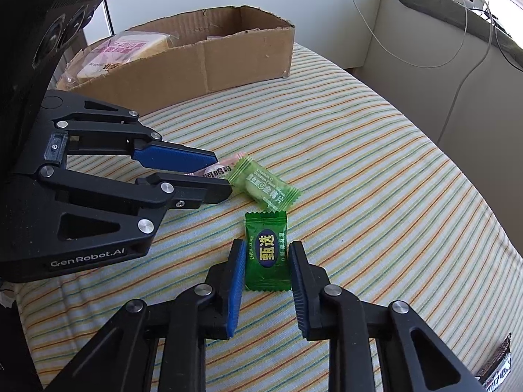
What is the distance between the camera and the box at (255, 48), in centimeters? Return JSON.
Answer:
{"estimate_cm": 18.6}
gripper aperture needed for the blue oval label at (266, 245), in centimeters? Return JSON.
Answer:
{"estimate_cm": 1.3}
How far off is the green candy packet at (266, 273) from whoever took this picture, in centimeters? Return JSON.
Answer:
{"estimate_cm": 11.2}
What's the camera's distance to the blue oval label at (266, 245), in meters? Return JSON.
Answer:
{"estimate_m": 0.119}
